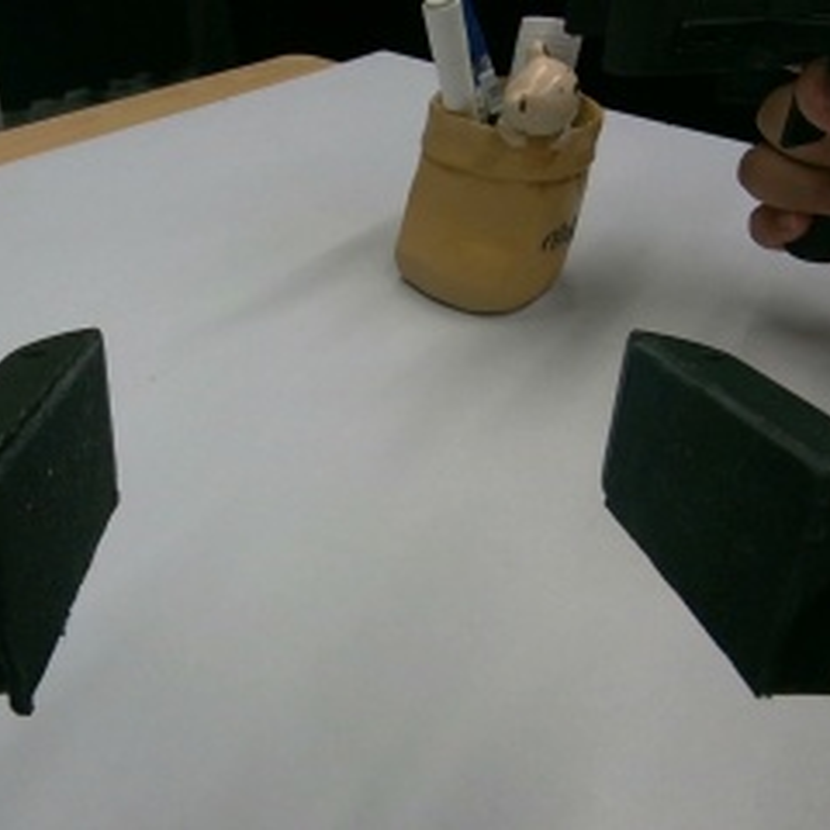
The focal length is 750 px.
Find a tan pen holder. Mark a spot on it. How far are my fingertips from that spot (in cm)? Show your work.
Where the fingertips would meet: at (340, 383), depth ≈ 10.8 cm
Tan pen holder: at (492, 205), depth ≈ 29.9 cm
Forward = object depth - fingertip depth = 29.9 - 10.8 = 19.1 cm
Right of the fingertips ≈ 6.9 cm
Down from the fingertips ≈ -7.9 cm
Straight-line distance = √(forward² + right² + down²) = √(19.1² + 6.9² + (-7.9)²) = 21.8 cm
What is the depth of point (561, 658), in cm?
19.8
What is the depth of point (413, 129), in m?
0.510
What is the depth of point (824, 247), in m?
0.292
